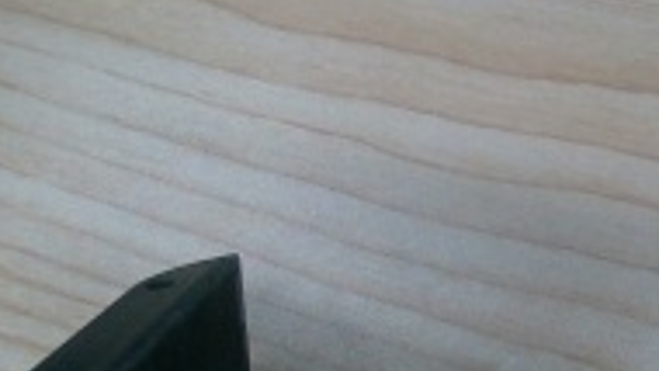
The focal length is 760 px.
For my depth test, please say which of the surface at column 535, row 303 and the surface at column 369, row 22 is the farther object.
the surface at column 369, row 22
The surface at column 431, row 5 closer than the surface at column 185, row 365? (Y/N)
N
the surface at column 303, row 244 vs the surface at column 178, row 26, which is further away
the surface at column 178, row 26
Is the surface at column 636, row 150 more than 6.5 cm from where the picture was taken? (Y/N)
Y
